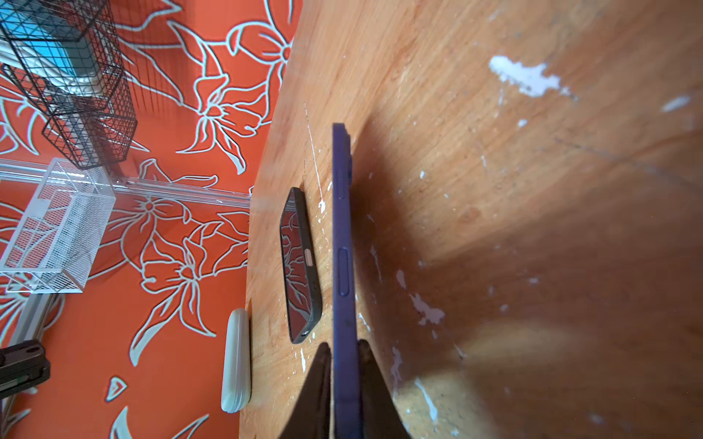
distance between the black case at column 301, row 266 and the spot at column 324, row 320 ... 5.8 cm
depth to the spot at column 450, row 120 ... 10.7 cm
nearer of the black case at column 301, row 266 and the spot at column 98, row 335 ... the black case at column 301, row 266
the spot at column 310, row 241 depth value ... 24.9 cm
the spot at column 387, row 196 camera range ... 14.2 cm
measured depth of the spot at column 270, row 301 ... 39.9 cm
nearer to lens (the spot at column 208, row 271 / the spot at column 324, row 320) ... the spot at column 324, row 320
